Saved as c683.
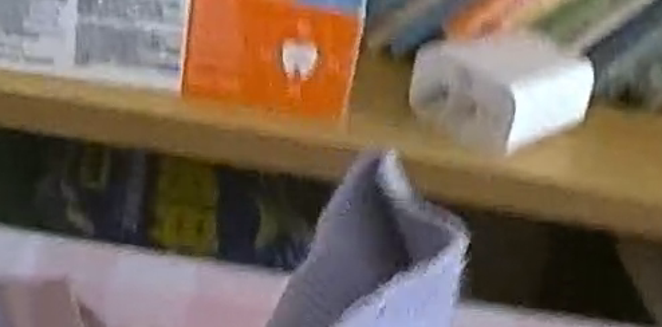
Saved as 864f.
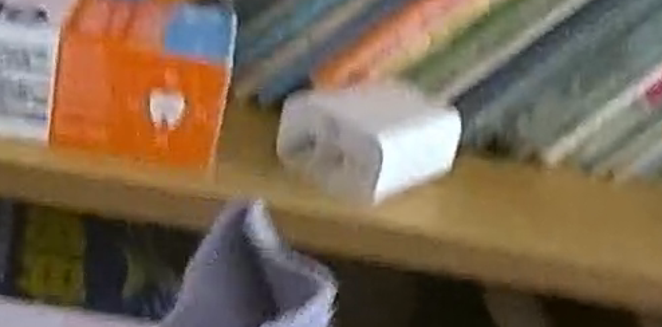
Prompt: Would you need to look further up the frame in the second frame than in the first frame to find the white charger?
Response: no

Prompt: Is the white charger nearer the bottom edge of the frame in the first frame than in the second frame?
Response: no

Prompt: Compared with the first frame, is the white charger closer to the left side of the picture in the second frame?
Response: yes

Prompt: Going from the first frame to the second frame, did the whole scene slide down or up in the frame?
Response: down

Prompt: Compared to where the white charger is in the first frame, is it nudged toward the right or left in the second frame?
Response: left

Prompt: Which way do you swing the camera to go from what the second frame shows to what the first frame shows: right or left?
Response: left

